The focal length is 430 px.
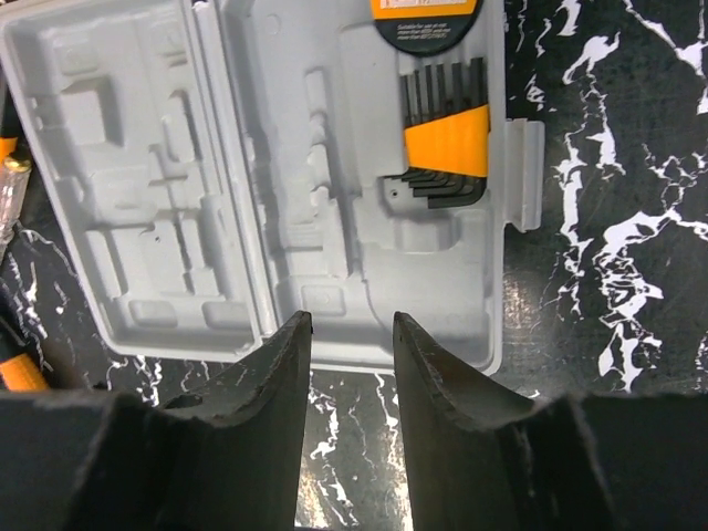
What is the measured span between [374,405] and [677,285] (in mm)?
172

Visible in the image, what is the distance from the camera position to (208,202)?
0.237 metres

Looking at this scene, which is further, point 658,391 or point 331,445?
point 331,445

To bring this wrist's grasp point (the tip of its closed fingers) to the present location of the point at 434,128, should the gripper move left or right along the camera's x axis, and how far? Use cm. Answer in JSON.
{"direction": "right", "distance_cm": 3.4}

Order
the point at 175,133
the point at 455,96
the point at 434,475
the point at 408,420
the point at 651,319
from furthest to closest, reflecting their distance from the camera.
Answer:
the point at 175,133, the point at 651,319, the point at 455,96, the point at 408,420, the point at 434,475

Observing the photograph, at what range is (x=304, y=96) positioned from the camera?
0.211 metres

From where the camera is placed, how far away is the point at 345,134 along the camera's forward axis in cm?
21.3

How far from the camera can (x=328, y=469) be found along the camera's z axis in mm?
301

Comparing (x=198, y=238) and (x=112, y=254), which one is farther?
(x=112, y=254)

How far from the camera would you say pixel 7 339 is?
13.46 inches

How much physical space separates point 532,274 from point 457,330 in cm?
4.9

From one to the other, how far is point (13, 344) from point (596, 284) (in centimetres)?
41.8

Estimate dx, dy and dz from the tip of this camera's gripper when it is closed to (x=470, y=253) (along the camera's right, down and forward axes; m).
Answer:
(0.058, -0.028, 0.068)

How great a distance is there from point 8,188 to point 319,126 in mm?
215

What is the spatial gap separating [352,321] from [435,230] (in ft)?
0.259

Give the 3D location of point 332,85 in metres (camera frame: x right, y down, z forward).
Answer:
(-0.012, -0.088, 0.207)

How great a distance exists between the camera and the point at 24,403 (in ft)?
0.114

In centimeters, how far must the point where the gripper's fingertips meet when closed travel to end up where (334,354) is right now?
10.2

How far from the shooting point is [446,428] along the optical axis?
6.4 cm

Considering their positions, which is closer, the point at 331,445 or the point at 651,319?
the point at 651,319

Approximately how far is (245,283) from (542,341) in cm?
16.3

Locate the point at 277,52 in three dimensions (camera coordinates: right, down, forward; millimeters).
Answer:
(-39, -105, 207)

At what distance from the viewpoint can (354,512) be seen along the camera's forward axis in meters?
0.309

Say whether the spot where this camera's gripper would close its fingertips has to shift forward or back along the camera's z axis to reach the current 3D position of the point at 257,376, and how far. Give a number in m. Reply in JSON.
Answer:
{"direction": "back", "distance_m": 0.059}

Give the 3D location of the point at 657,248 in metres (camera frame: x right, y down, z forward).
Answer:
(0.134, -0.010, 0.193)

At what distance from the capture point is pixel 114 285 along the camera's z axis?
10.79 inches

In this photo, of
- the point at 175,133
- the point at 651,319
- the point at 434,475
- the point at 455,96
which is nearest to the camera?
the point at 434,475
